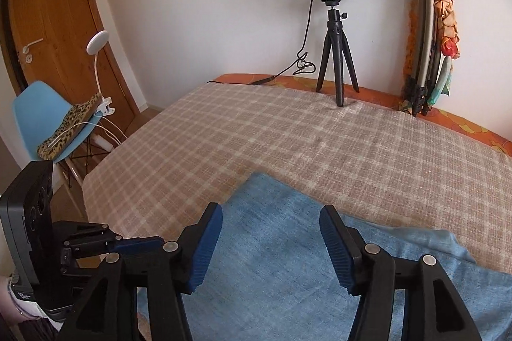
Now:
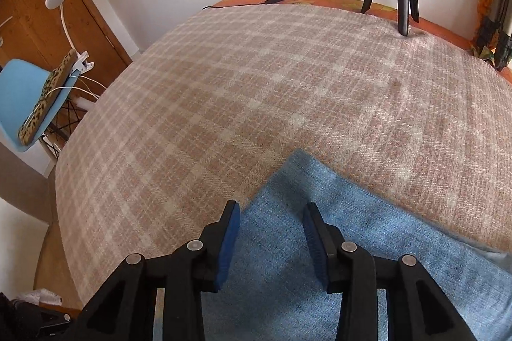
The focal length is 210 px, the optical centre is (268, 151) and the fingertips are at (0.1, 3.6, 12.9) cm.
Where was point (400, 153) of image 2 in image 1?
[310, 175]
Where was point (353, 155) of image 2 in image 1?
[284, 177]
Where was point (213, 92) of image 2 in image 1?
[216, 146]
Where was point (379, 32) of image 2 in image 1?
[320, 107]
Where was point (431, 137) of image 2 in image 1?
[334, 167]
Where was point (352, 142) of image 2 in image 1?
[285, 171]
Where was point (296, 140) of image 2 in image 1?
[256, 170]
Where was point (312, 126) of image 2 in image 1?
[265, 164]
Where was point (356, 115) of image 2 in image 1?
[289, 158]
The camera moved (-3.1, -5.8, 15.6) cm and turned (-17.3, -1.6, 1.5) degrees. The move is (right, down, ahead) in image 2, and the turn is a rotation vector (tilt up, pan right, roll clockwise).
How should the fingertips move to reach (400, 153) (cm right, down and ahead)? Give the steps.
Match in image 1: (310, 175)
Lens distortion: too large to triangulate
Depth by eye ≈ 13.7 cm
Right of the camera ≈ 10.1 cm
Down from the camera ≈ 0.2 cm
Offset = (right, down, depth) - fingertips = (10.1, 0.2, 13.7) - (0.1, 3.6, 12.9) = (10.0, -3.4, 0.8) cm
Would closing now pinch that exact spot? no
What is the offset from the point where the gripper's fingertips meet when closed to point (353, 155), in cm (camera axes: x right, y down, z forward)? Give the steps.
Match in image 1: (284, 177)
Lens distortion: too large to triangulate
Depth by eye ≈ 14.5 cm
Right of the camera ≈ 6.3 cm
Down from the camera ≈ 0.4 cm
Offset = (right, down, depth) - fingertips = (6.3, 0.4, 14.5) - (0.1, 3.6, 12.9) = (6.2, -3.2, 1.6) cm
Would closing now pinch that exact spot? no
